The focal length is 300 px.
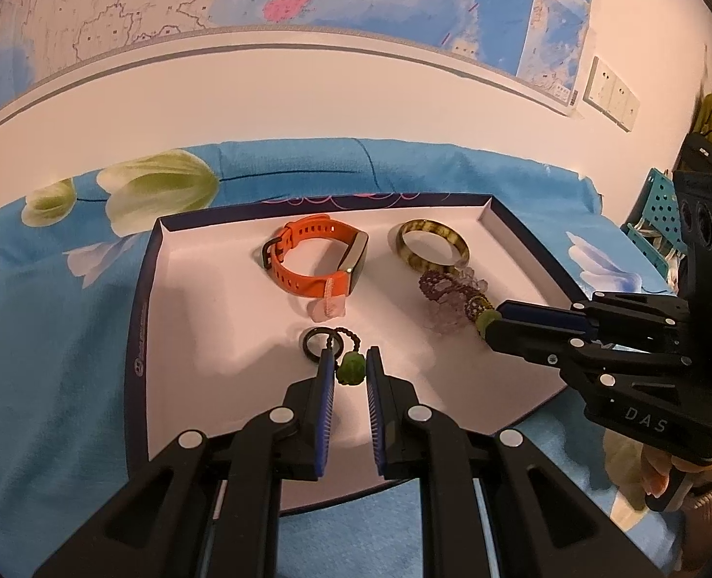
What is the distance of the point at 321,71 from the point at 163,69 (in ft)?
0.471

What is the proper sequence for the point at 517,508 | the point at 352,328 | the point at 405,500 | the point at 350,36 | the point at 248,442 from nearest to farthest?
the point at 517,508
the point at 248,442
the point at 405,500
the point at 352,328
the point at 350,36

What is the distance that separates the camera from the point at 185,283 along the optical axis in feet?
0.567

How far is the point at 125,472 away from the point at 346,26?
35.0 cm

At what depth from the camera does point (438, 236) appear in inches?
9.98

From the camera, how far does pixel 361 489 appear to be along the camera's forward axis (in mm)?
114

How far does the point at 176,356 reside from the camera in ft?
0.457

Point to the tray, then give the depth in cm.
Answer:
(142, 308), 13.2 cm

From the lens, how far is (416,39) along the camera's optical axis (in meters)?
0.211

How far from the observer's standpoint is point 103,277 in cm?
16.2

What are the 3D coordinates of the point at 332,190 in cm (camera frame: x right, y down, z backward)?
(-2.2, -9.5, -27.9)

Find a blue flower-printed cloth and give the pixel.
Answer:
(42, 356)

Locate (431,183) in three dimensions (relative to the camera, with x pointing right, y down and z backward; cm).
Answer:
(8.5, -11.7, -31.2)

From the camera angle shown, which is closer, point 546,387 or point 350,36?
point 546,387

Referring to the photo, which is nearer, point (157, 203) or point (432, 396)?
point (432, 396)

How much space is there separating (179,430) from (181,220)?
5.52 inches

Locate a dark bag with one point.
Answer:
[700,148]

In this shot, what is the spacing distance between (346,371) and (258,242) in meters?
0.128

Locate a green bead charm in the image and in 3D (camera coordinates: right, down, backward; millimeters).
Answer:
(352, 370), at (-2, 34, -123)

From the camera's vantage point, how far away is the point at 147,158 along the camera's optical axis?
0.206 meters

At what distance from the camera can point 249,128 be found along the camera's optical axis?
235 mm
